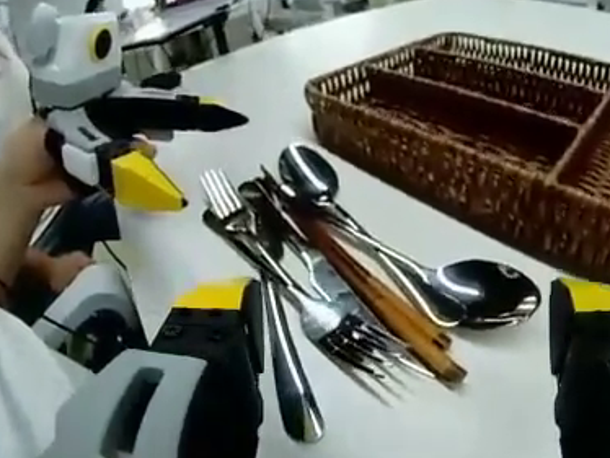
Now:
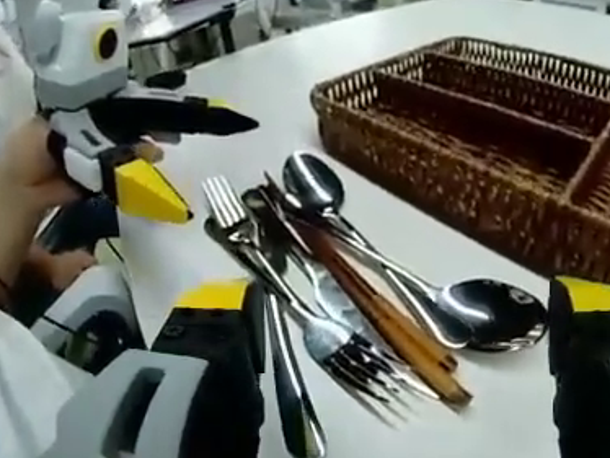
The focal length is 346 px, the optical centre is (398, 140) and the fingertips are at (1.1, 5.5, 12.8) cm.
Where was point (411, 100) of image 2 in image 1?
[403, 93]
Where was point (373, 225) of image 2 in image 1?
[366, 212]
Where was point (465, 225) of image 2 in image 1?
[457, 210]
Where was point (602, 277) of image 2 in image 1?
[592, 258]
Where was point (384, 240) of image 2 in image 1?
[377, 225]
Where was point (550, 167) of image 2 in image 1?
[539, 154]
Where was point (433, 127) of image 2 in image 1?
[423, 119]
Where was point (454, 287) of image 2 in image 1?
[447, 268]
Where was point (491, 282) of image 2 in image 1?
[483, 262]
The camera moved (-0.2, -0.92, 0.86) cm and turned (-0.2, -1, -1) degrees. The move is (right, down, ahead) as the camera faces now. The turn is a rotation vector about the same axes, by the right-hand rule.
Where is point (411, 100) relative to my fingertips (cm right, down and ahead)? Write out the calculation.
Match in image 1: (403, 93)
Lens distortion: small
With the camera's turn undone = (403, 93) rotated by (0.2, 1, 1) degrees = (410, 92)
Disparity in y = 92 - 100 = -8 px, too small to triangulate
Depth by eye ~ 35.0 cm
Right of the camera = (x - centre x) * depth / focal length = (411 - 398) * 35.0 / 346 = 1.3 cm
Down from the camera = (y - centre y) * depth / focal length = (100 - 140) * 35.0 / 346 = -4.0 cm
From the fingertips = (right, down, depth) - fingertips = (1.3, -4.0, 35.0) - (1.1, 5.5, 12.8) = (0.2, -9.5, 22.2) cm
Would the fingertips close on that exact spot? no
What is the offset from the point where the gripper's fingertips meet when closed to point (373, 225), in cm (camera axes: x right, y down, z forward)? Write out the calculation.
Match in image 1: (366, 212)
Lens distortion: small
With the camera's turn undone = (366, 212) rotated by (0.2, 1, 1) degrees = (371, 210)
Disparity in y = 210 - 225 = -15 px
Pixels from centre = 210 - 140 = 70 px
Depth = (focal length * move down - pixels from centre * move ahead) / disparity = (346 * (-0.92) - 70 * 0.86) / (-15) = (-318.32 - 60.2) / (-15) = -378.52 / (-15) = 25.2 cm
Right of the camera ~ -1.9 cm
Down from the camera ~ 6.4 cm
From the fingertips = (right, down, depth) - fingertips = (-1.9, 6.4, 25.2) - (1.1, 5.5, 12.8) = (-3.0, 0.9, 12.4) cm
Would the fingertips close on that exact spot? no
